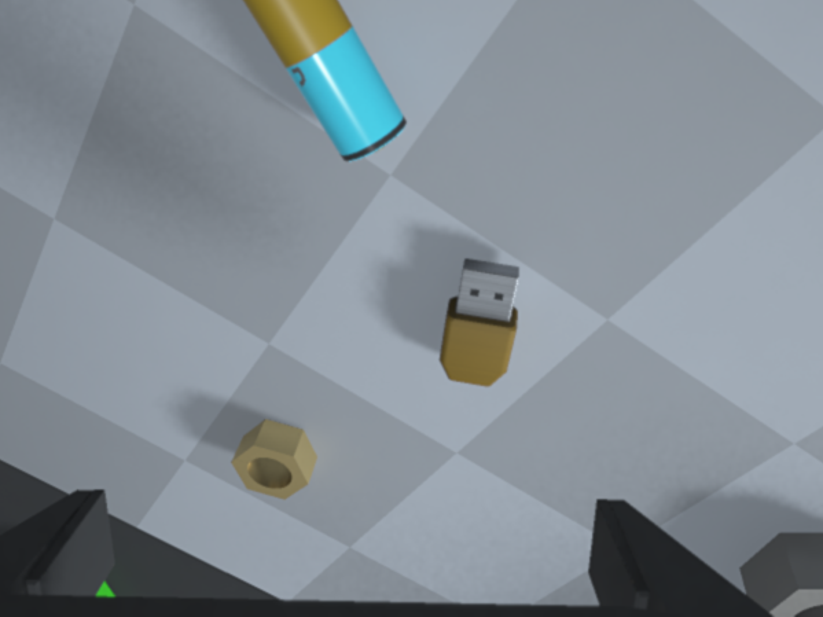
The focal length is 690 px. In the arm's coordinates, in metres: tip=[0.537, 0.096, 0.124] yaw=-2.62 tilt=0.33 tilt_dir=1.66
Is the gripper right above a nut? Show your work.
Nut: at (280, 448)
Going straight down, the gripper lands at: (395, 357)
Offset right in the image ≈ -0.029 m
Offset up in the image ≈ -0.029 m
Image right, in the arm's axes = (cos(yaw), sin(yaw)) = (cos(-2.62), sin(-2.62)) = (-0.867, -0.498)
Image up, in the arm's axes = (-sin(yaw), cos(yaw)) = (0.498, -0.867)
Move = offset right * image right + offset up * image up = -0.029 * (-0.867, -0.498) + (-0.029) * (0.498, -0.867) = (0.011, 0.040) m
New position = tip + move = (0.537, 0.096) + (0.011, 0.040) = (0.548, 0.136) m
Distance to move = sqrt(0.011^2 + 0.040^2) = 0.041 m
Lined up (within 0.02 m)? 0.041 >= 0.02, so no
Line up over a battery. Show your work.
Battery: at (319, 50)
Going straight down, the gripper lands at: (395, 357)
Offset right in the image ≈ -0.011 m
Offset up in the image ≈ 0.079 m
Image right, in the arm's axes = (cos(yaw), sin(yaw)) = (cos(-2.62), sin(-2.62)) = (-0.867, -0.498)
Image up, in the arm's axes = (-sin(yaw), cos(yaw)) = (0.498, -0.867)
Move = offset right * image right + offset up * image up = -0.011 * (-0.867, -0.498) + 0.079 * (0.498, -0.867) = (0.049, -0.063) m
New position = tip + move = (0.537, 0.096) + (0.049, -0.063) = (0.586, 0.033) m
Distance to move = sqrt(0.049^2 + (-0.063)^2) = 0.080 m
Lined up to begin with (within 0.02 m)? 0.080 >= 0.02, so no
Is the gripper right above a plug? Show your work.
Plug: at (481, 323)
Going straight down, the gripper lands at: (395, 357)
Offset right in the image ≈ 0.021 m
Offset up in the image ≈ 0.020 m
Image right, in the arm's axes = (cos(yaw), sin(yaw)) = (cos(-2.62), sin(-2.62)) = (-0.867, -0.498)
Image up, in the arm's axes = (-sin(yaw), cos(yaw)) = (0.498, -0.867)
Move = offset right * image right + offset up * image up = 0.021 * (-0.867, -0.498) + 0.020 * (0.498, -0.867) = (-0.008, -0.028) m
New position = tip + move = (0.537, 0.096) + (-0.008, -0.028) = (0.529, 0.068) m
Distance to move = sqrt((-0.008)^2 + (-0.028)^2) = 0.029 m
Lined up (within 0.02 m)? 0.029 >= 0.02, so no
